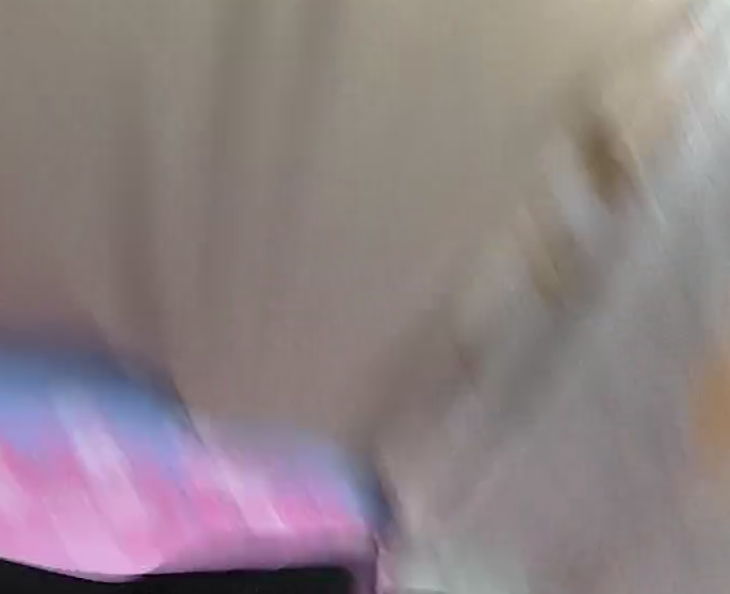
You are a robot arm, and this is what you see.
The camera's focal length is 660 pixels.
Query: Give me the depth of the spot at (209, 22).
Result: The depth is 41.5 cm.
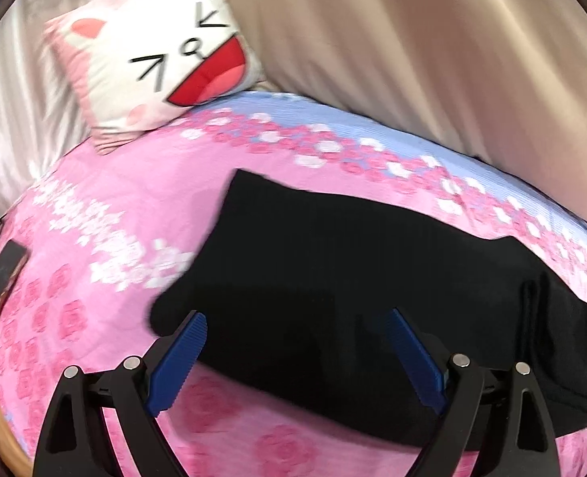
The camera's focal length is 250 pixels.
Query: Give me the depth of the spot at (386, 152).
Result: The depth is 34.1 cm.
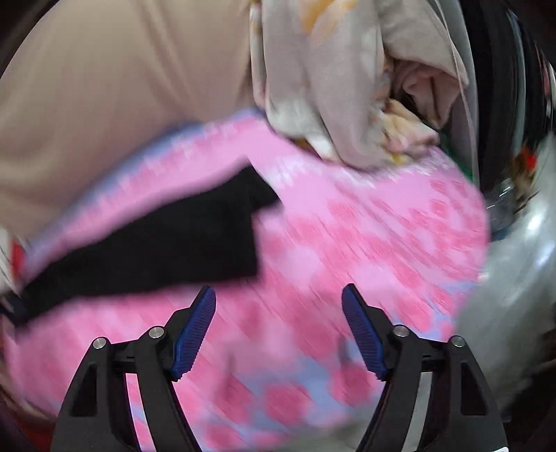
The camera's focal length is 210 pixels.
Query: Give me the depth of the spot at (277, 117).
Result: The depth is 38.6 cm.
